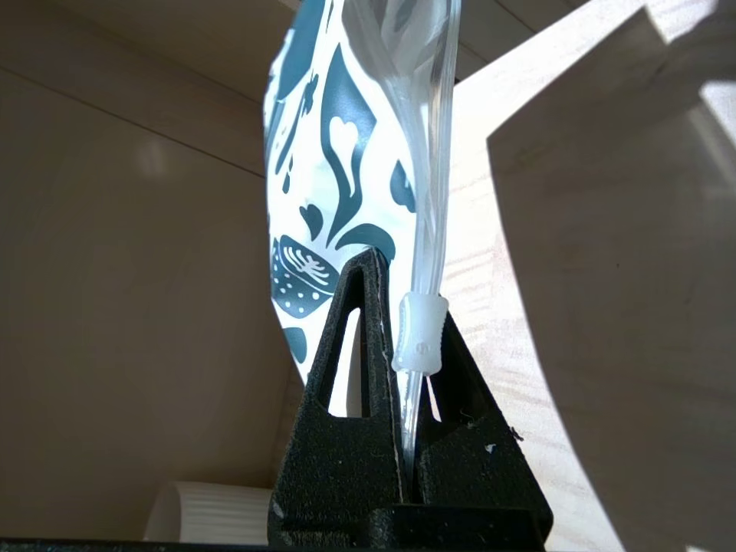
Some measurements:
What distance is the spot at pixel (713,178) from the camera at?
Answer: 214 mm.
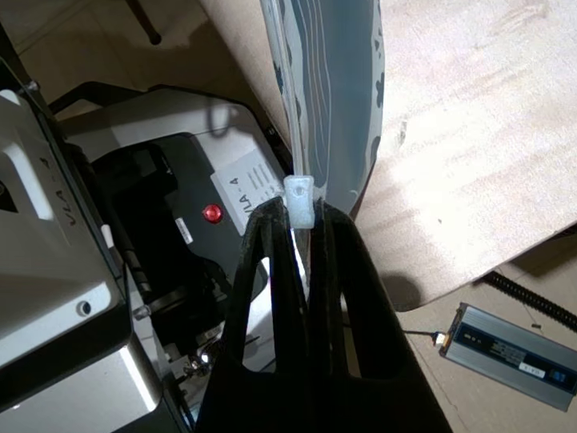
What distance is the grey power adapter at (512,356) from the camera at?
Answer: 896 mm.
